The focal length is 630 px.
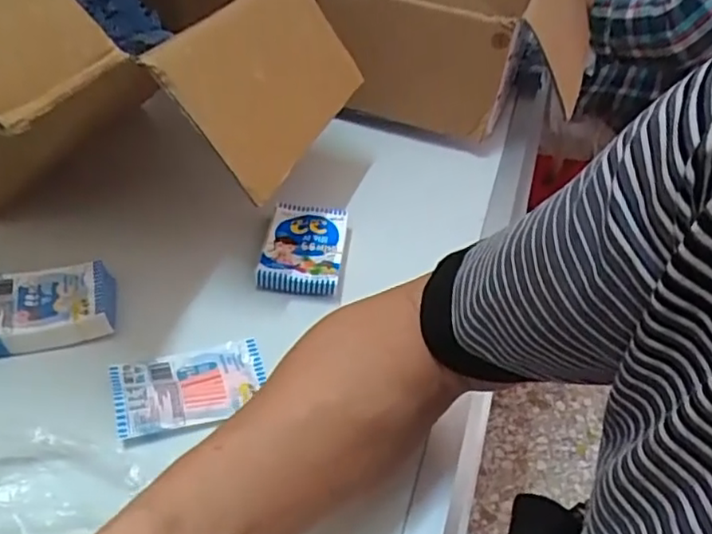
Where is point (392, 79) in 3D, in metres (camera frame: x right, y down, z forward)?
(0.066, -0.338, 1.140)

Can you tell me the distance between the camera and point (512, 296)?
304 mm

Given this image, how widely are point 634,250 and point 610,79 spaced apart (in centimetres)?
97.9

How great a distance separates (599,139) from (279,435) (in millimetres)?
1110

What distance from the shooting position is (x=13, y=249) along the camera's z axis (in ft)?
1.89

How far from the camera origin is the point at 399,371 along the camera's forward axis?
33.3cm

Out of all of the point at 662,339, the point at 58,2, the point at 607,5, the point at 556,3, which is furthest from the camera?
the point at 607,5

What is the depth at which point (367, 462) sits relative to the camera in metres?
0.33

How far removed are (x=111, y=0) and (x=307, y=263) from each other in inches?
14.77

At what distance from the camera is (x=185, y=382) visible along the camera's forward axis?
0.44m

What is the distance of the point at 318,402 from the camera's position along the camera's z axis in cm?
30.9

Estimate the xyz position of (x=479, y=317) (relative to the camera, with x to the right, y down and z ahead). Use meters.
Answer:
(0.063, 0.026, 0.322)

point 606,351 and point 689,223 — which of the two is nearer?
point 689,223

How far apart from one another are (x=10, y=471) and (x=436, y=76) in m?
1.04

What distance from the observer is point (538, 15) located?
0.72 m

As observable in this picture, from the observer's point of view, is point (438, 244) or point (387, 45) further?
point (387, 45)

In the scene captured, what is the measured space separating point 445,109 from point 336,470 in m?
1.13

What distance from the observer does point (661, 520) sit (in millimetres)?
270

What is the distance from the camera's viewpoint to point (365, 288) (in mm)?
832

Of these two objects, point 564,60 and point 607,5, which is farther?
point 607,5

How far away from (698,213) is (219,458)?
21.5cm

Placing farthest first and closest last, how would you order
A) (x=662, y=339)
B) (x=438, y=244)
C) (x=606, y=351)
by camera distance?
(x=438, y=244), (x=606, y=351), (x=662, y=339)

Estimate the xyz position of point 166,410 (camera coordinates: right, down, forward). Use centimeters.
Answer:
(-12.6, 9.6, 42.1)
